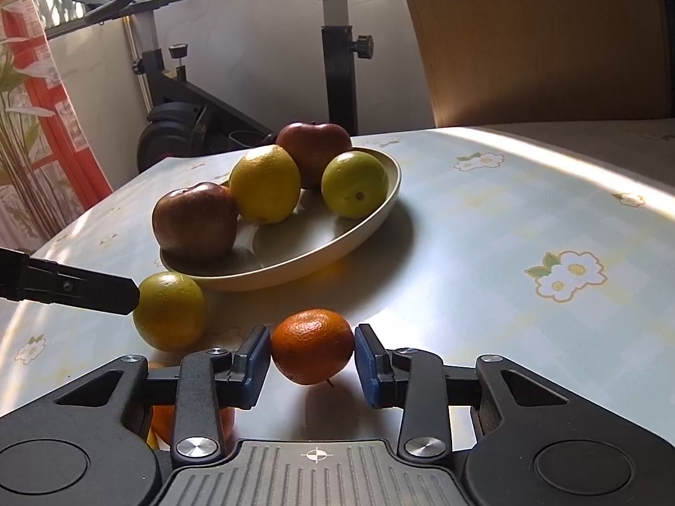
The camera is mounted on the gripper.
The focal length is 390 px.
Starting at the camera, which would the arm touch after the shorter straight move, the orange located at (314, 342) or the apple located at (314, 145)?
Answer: the orange
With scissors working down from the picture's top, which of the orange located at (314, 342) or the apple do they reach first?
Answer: the apple
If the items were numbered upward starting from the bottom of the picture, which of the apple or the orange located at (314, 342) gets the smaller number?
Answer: the orange
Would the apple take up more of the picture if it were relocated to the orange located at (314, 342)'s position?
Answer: yes
